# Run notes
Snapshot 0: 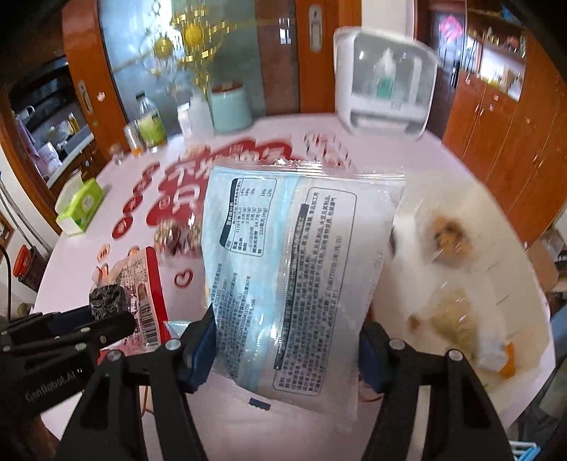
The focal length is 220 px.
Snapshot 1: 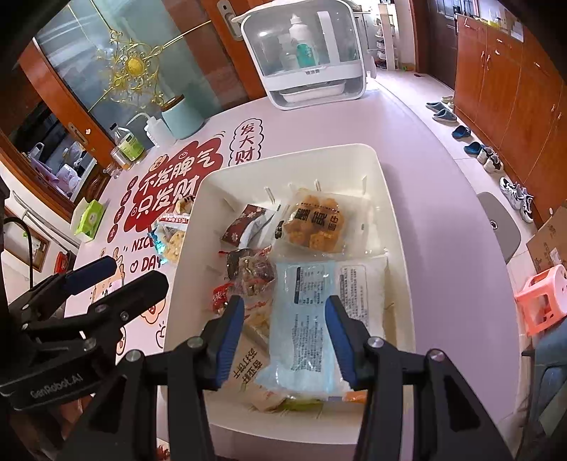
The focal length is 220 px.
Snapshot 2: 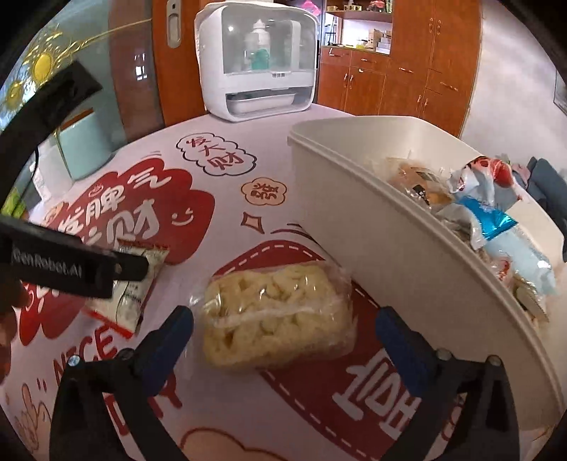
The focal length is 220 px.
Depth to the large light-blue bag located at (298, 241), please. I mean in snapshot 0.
92 millimeters

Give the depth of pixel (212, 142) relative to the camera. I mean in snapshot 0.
509 millimeters

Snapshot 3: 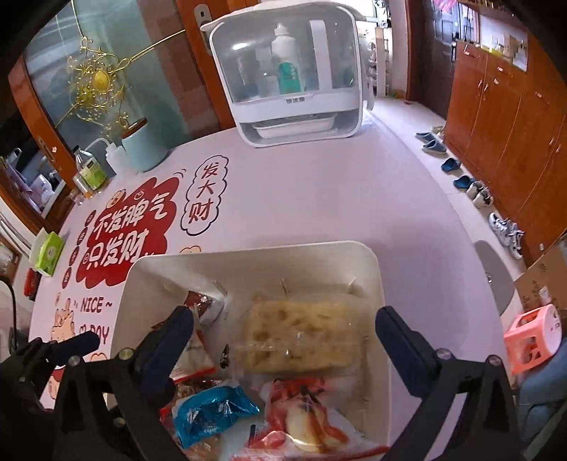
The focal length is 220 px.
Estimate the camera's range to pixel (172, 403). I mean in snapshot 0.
45 millimeters

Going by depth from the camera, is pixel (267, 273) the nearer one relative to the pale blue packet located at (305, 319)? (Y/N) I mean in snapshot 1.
N

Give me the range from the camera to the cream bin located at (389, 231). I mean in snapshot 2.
100 millimeters

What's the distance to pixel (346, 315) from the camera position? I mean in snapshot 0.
87 millimeters

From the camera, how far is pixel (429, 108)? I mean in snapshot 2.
1072 millimeters

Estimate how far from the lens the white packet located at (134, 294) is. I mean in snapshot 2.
129 millimeters

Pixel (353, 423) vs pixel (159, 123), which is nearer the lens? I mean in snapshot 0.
pixel (353, 423)

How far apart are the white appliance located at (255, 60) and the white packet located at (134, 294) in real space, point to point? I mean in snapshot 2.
470 millimeters

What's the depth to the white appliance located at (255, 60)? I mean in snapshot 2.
329 millimeters

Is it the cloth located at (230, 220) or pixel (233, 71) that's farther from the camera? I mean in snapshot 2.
pixel (233, 71)

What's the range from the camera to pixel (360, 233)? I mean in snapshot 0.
87 millimeters

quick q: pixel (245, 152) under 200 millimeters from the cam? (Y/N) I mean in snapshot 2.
N

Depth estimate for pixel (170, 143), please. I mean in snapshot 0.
547 millimeters

